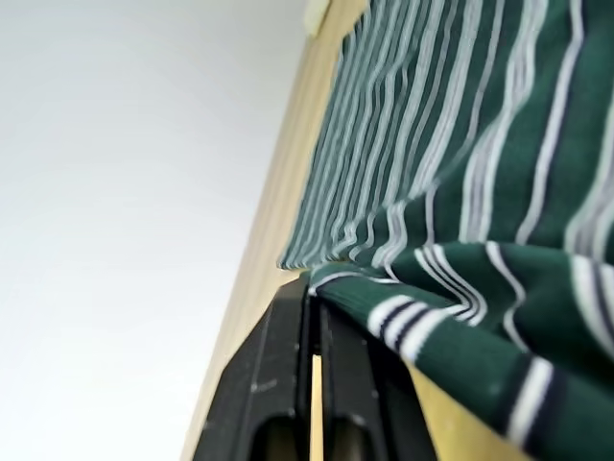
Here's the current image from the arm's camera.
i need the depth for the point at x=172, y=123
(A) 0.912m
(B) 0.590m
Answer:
B
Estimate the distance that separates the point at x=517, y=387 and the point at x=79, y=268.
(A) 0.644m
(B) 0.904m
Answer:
A
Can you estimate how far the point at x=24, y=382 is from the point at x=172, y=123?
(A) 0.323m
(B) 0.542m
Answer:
B
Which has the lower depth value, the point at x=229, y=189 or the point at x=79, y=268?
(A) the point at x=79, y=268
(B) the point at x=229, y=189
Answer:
A
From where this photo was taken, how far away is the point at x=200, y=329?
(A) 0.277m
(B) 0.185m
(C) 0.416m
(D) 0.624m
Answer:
D
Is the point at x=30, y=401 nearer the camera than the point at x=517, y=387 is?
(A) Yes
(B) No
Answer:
B
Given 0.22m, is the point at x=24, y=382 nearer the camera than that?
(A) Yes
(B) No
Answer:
B
